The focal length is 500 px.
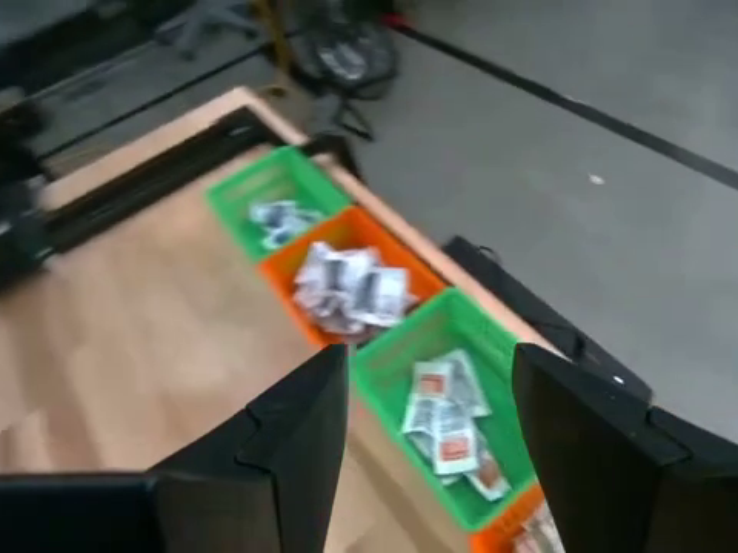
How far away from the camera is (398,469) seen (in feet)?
1.235

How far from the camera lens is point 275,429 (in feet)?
0.224

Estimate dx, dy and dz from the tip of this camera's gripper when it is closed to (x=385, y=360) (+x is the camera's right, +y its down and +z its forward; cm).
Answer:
(-0.2, 4.8, 28.7)

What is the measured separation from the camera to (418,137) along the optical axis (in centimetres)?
206.7

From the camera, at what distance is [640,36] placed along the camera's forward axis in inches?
86.07

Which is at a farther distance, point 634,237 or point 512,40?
point 512,40

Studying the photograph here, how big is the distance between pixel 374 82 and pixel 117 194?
170.4cm

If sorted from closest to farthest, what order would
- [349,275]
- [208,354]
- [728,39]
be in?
[349,275] → [208,354] → [728,39]

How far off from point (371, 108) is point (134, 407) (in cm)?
203.1

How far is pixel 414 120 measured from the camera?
7.040ft

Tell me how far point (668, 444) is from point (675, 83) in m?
2.347

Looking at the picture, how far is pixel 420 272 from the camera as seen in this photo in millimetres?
428

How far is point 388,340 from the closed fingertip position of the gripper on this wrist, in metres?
0.280

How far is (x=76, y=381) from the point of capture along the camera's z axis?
506 millimetres

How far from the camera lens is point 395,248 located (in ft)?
1.481

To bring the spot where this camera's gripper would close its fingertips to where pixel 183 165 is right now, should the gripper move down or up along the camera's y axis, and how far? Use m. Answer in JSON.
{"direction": "up", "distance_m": 0.173}

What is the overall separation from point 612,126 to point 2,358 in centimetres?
196.3

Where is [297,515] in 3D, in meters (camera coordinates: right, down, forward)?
(-0.010, 0.033, 0.069)

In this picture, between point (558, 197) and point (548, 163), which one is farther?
point (548, 163)

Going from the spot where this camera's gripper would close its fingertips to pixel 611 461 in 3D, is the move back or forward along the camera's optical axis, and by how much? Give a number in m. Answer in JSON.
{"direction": "back", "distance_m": 0.042}

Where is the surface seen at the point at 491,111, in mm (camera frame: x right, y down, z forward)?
(517, -697, 2075)

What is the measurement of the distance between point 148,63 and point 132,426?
3353 mm

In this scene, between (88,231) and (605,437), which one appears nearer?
(605,437)

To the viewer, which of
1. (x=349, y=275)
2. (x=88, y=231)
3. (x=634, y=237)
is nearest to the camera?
(x=349, y=275)

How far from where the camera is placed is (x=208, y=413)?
0.448 meters

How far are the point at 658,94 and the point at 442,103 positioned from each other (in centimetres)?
86.9

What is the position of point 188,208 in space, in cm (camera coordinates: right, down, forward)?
(-23.2, -8.8, 65.1)
